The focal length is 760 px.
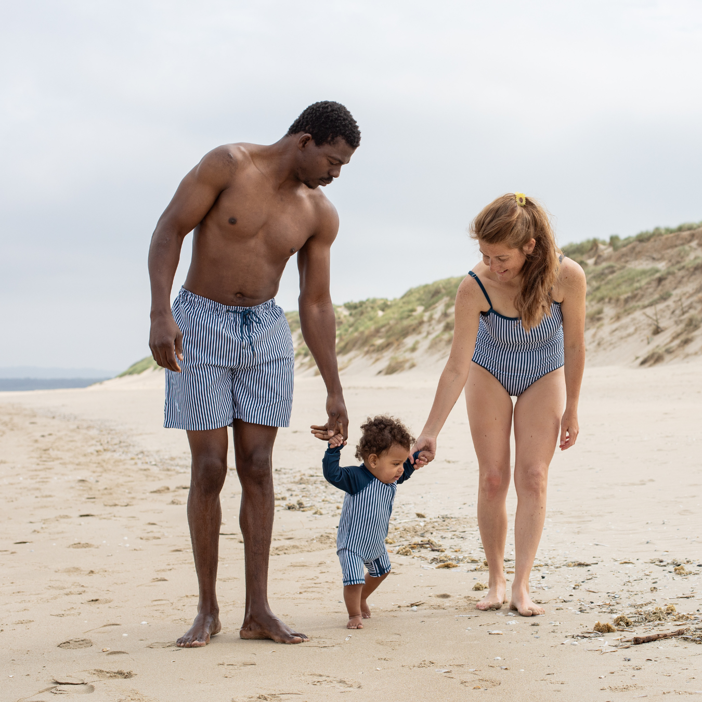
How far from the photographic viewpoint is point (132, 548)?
493cm

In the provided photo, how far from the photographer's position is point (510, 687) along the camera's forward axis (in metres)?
2.39

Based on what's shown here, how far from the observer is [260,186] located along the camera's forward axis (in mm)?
3307

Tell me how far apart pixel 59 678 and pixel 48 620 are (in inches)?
33.1

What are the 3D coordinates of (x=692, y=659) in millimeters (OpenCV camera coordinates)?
(1090, 985, 2424)

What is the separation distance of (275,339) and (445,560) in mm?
1783

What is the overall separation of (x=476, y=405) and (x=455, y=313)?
18.4 inches

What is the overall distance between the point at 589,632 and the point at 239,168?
7.72 feet

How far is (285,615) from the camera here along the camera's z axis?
351cm

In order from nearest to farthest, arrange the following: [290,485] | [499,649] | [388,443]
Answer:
[499,649]
[388,443]
[290,485]

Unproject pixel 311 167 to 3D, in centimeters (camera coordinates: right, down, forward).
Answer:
(-17, -80, 332)

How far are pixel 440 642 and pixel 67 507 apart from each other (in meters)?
4.50

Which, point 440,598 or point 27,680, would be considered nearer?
point 27,680

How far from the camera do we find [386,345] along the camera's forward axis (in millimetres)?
27312

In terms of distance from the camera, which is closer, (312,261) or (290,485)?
(312,261)

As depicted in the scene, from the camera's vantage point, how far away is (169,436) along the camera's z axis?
12375 mm

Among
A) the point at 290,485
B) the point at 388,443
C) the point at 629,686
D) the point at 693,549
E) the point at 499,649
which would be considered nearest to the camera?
the point at 629,686

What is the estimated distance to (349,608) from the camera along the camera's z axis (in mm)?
3236

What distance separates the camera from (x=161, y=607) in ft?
11.9

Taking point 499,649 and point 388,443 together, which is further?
point 388,443

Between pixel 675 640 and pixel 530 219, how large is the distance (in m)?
1.77

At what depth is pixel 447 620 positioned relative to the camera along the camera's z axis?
326cm

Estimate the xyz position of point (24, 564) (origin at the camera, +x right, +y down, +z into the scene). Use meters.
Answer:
(-1.92, 1.26, 4.47)
